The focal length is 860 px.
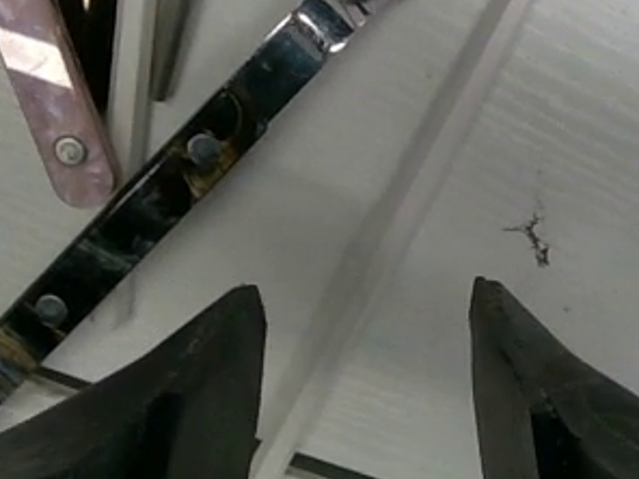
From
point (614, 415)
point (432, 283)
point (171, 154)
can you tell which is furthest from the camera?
point (432, 283)

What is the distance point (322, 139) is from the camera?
17.8 cm

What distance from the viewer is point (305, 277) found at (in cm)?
18.9

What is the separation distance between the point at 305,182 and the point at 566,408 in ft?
0.332

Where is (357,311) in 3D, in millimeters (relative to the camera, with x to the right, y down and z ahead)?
(9, 16, 193)

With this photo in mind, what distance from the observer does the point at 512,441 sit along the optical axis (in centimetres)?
8.7

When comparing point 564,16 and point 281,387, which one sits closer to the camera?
point 564,16

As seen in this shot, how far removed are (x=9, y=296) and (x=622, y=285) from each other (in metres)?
0.135

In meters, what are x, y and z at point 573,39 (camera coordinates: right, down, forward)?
(0.052, -0.041, 0.170)

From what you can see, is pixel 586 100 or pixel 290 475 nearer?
pixel 586 100

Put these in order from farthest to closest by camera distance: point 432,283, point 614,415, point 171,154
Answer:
point 432,283 → point 171,154 → point 614,415

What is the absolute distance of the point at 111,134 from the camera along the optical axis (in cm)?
17.1

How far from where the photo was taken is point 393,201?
18.3 centimetres

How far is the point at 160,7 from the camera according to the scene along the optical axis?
6.52 inches

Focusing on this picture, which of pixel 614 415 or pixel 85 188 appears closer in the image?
pixel 614 415

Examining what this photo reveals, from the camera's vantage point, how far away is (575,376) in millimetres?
101

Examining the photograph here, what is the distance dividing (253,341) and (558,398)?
0.167 feet

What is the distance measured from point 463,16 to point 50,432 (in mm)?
116

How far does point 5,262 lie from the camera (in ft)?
0.609

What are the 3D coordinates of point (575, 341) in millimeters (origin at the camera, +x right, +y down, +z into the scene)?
(60, 24, 196)

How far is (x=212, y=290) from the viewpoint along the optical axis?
0.190m

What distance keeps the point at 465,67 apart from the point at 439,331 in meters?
0.060
